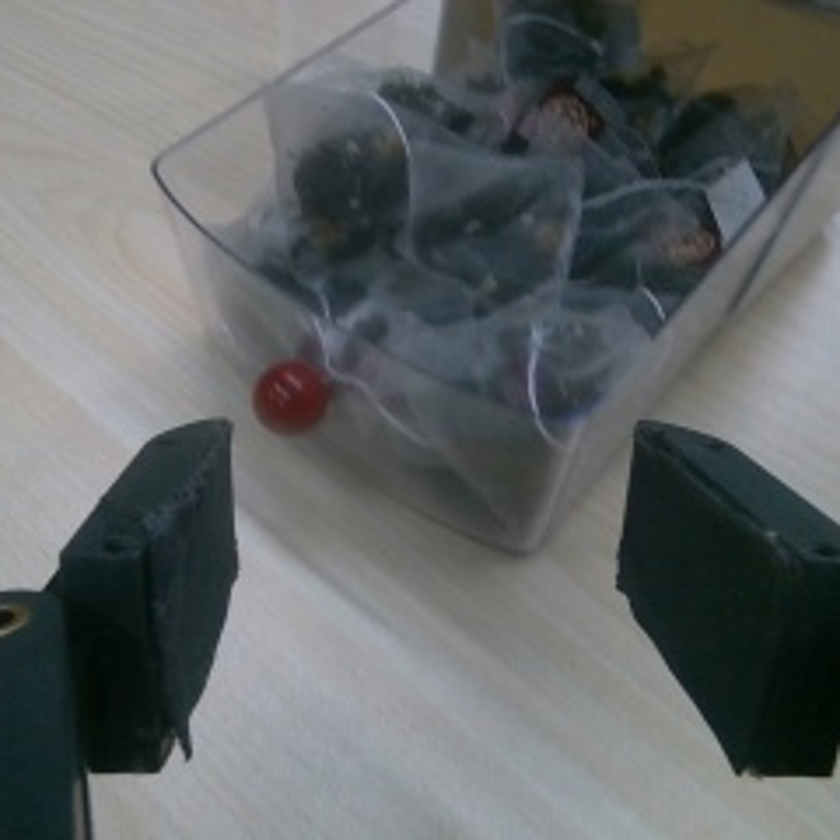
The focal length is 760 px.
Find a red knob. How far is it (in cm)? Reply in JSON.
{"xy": [295, 397], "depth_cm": 17.2}
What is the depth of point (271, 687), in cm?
16.3
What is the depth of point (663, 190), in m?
0.198
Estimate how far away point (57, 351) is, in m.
0.225
